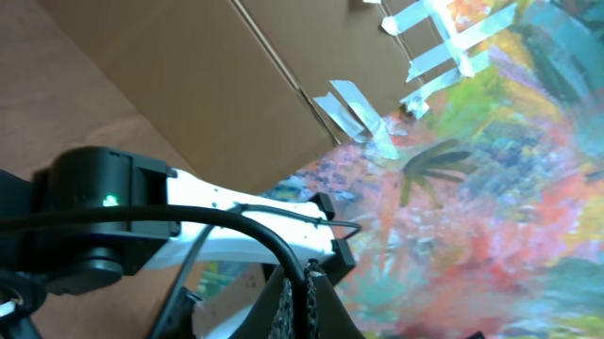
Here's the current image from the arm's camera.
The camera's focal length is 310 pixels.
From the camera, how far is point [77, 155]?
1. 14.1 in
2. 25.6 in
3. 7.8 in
3.
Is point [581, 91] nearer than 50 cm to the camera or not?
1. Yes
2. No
2.
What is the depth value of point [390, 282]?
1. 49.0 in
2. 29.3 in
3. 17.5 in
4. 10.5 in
1.
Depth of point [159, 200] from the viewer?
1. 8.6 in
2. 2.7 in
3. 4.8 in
1.
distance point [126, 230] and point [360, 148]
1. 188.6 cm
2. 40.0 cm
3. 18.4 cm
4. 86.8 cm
4.
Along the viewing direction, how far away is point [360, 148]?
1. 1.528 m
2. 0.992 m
2.
